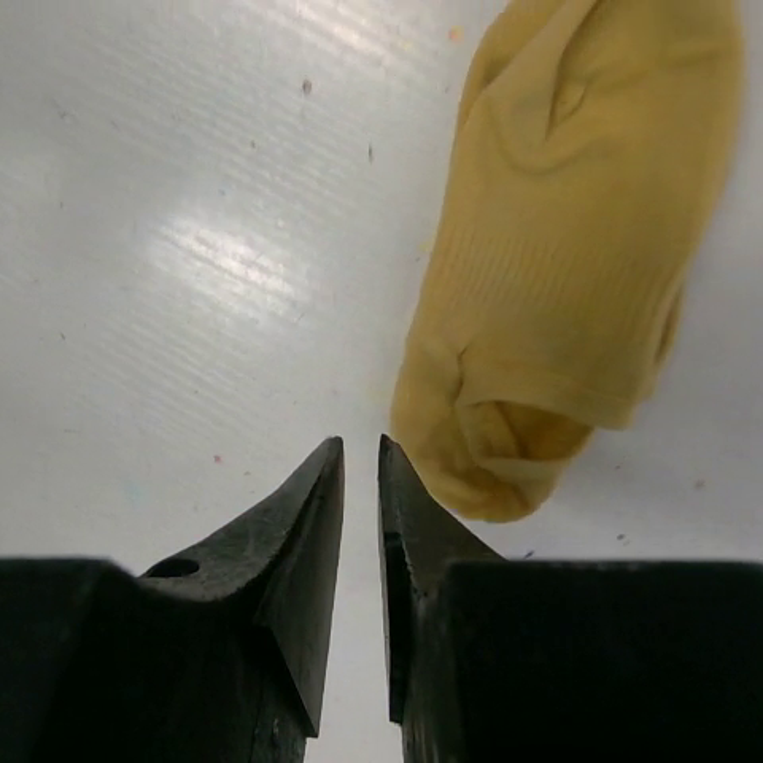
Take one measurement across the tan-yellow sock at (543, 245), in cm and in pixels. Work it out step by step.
True size ≈ 7.2 cm
Endpoints: (440, 222), (683, 277)
Size in pixels = sqrt((683 - 440)^2 + (277 - 222)^2) = 249 px
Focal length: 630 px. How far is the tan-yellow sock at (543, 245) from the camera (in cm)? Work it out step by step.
Distance = focal length * true size / size in pixels = 630 * 7.2 / 249 = 18.2 cm
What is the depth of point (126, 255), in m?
0.201
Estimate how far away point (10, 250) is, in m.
0.205
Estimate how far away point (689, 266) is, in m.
0.183
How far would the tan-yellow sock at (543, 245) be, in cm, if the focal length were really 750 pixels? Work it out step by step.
Distance = focal length * true size / size in pixels = 750 * 7.2 / 249 = 21.7 cm
